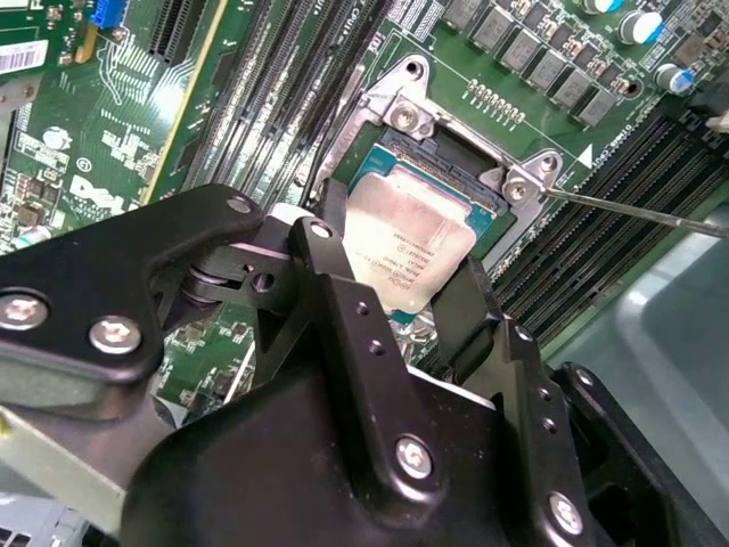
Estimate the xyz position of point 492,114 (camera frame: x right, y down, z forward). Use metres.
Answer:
(0.042, -0.051, 0.147)

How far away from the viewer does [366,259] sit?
0.151 metres

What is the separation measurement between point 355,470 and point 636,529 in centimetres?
6.3

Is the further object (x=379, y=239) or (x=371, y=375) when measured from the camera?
(x=379, y=239)

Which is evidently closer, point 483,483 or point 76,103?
point 483,483

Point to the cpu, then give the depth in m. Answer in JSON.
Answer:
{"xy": [403, 245], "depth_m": 0.149}

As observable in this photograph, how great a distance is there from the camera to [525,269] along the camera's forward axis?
0.174 m

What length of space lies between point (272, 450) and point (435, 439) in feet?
0.080

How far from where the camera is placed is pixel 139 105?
0.149 meters

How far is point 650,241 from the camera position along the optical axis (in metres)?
0.165

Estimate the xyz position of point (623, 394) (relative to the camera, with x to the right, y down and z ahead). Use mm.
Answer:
(94, 45, 161)

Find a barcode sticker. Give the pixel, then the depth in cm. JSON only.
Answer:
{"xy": [22, 55], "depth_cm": 10.8}

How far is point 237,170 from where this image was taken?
0.157 m

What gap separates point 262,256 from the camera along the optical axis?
105mm

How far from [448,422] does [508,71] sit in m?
0.111

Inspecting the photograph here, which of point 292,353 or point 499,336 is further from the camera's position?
point 499,336

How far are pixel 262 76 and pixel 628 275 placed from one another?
0.153 m

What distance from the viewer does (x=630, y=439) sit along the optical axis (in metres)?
0.100

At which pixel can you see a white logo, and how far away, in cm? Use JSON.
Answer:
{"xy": [97, 196], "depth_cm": 16.7}

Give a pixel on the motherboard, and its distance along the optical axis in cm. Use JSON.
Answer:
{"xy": [113, 125], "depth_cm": 15.3}

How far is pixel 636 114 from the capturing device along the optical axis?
146 millimetres
